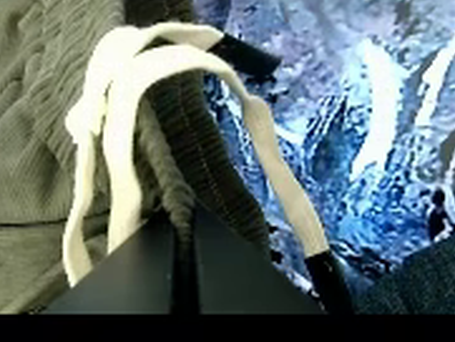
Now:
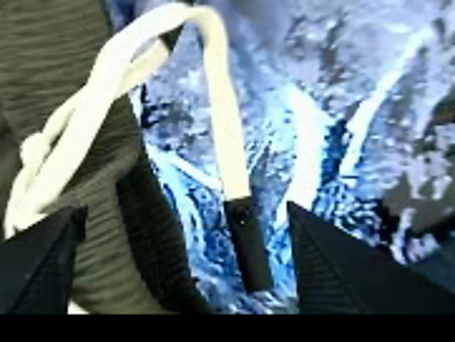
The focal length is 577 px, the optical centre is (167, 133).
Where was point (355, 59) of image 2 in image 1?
[430, 9]
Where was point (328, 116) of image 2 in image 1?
[403, 69]
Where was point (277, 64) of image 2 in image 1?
[353, 21]
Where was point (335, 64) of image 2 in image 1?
[410, 16]
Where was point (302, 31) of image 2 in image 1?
out of view
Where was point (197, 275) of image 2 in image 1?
[278, 223]
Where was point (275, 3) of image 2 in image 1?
out of view
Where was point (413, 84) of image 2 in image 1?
out of view
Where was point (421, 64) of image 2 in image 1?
out of view
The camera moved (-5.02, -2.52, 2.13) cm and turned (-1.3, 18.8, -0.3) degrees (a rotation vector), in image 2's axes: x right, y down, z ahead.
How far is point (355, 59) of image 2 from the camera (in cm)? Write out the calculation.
Match in image 1: (430, 9)
Lens distortion: small
Corrected for the turn = (430, 9) rotated by (1.3, -18.8, 0.3) degrees = (226, 7)
Disparity in x = 226 - 355 = -129 px
Pixels from centre = 226 - 167 = 59 px
Depth = (focal length * move right - pixels from centre * move ahead) / disparity = (577 * (-5.02) - 59 * 2.13) / (-129) = (-2896.54 - 125.67) / (-129) = -3022.21 / (-129) = 23.4 cm
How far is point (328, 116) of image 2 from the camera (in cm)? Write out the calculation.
Match in image 1: (403, 69)
Lens distortion: small
Corrected for the turn = (403, 69) rotated by (1.3, -18.8, 0.3) degrees = (202, 61)
Disparity in x = 202 - 328 = -126 px
Pixels from centre = 202 - 167 = 35 px
Depth = (focal length * move right - pixels from centre * move ahead) / disparity = (577 * (-5.02) - 35 * 2.13) / (-126) = (-2896.54 - 74.55) / (-126) = -2971.09 / (-126) = 23.6 cm
